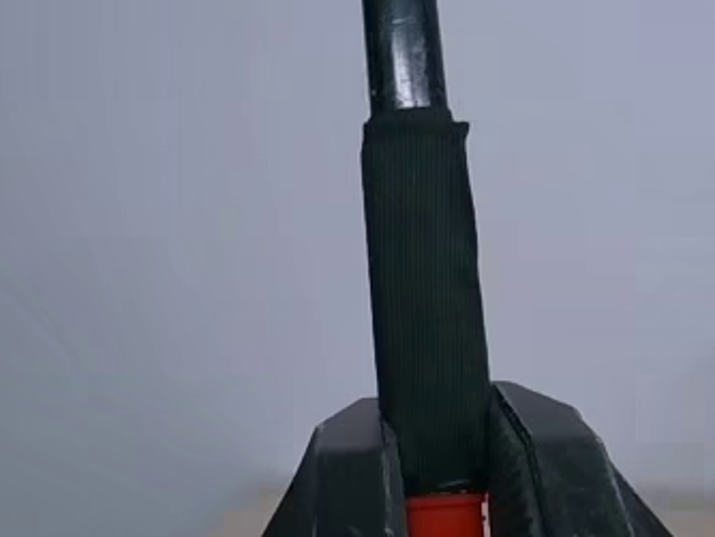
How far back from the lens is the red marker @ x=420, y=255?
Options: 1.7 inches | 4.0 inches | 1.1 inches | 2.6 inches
4.0 inches
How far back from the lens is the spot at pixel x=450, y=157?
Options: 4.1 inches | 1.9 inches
4.1 inches
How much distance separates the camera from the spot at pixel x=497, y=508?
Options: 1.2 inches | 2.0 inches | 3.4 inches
3.4 inches
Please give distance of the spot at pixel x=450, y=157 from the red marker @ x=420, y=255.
0.5 inches.
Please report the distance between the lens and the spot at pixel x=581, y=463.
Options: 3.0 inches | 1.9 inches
3.0 inches
